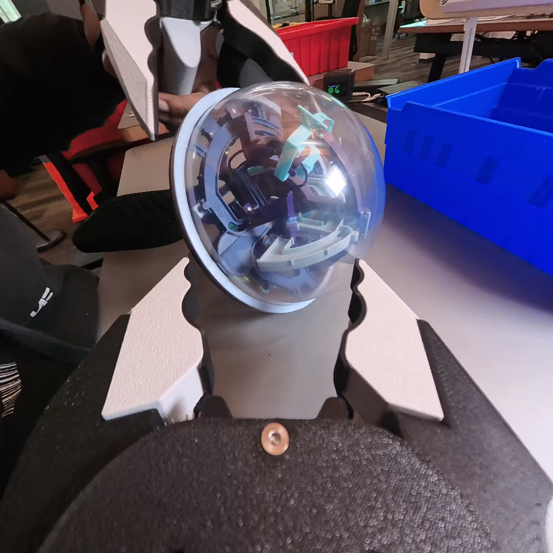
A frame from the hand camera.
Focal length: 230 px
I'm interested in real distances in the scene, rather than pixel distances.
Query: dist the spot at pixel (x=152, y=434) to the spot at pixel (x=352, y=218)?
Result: 12.7 centimeters
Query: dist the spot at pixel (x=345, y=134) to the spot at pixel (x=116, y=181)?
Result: 109.3 centimeters
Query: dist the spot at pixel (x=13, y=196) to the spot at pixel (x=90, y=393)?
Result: 370.7 centimeters
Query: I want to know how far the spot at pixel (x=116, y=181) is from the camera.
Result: 93.0 centimeters
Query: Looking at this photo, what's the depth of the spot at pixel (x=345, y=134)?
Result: 13.0 centimeters
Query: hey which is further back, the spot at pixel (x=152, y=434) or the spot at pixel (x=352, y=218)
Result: The spot at pixel (x=352, y=218)
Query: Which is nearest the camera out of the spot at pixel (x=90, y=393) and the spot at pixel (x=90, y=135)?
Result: The spot at pixel (x=90, y=393)
